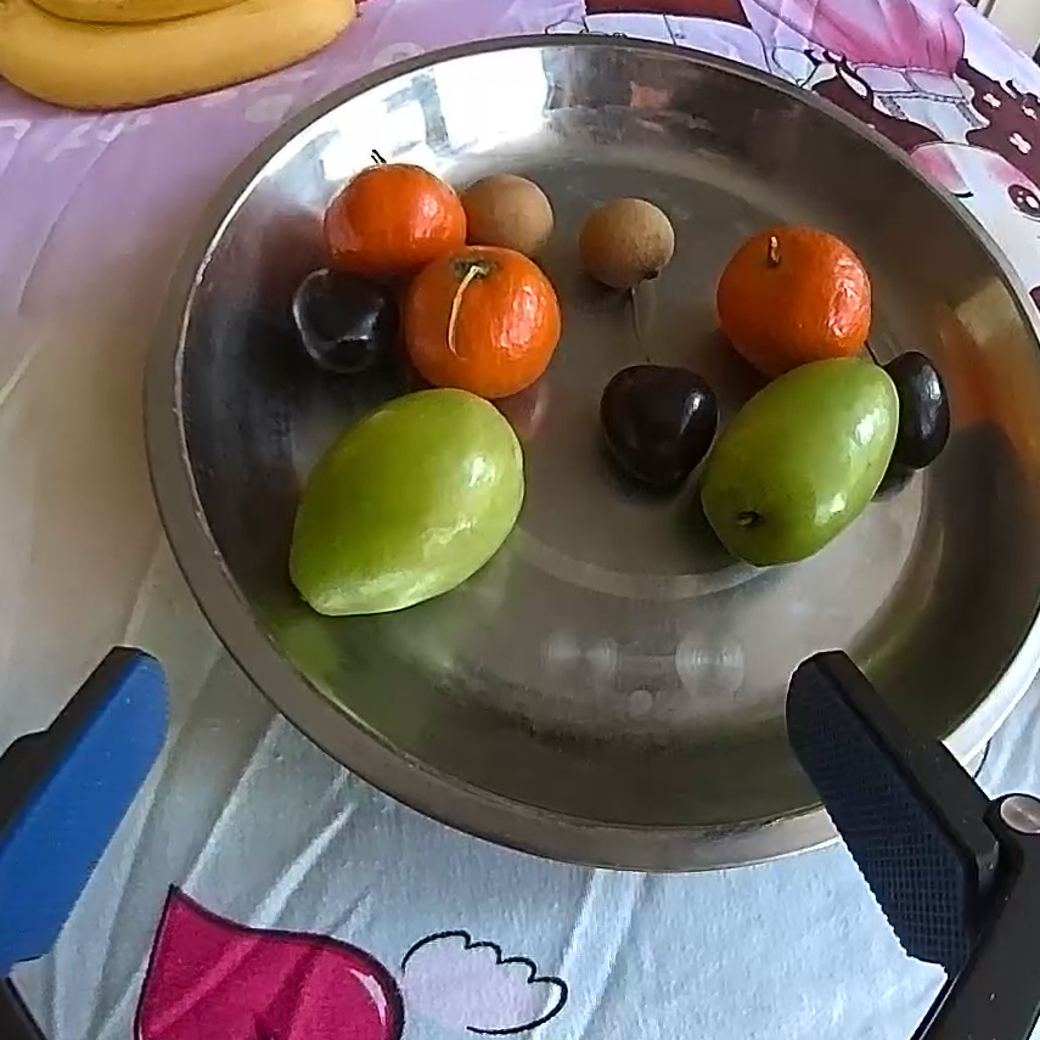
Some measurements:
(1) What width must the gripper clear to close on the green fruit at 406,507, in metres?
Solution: Approx. 0.054 m.
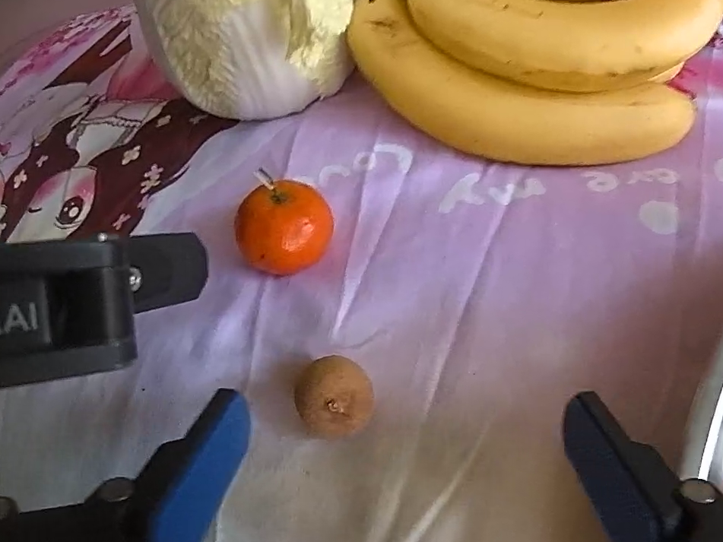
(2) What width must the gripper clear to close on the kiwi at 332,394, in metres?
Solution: Approx. 0.024 m.
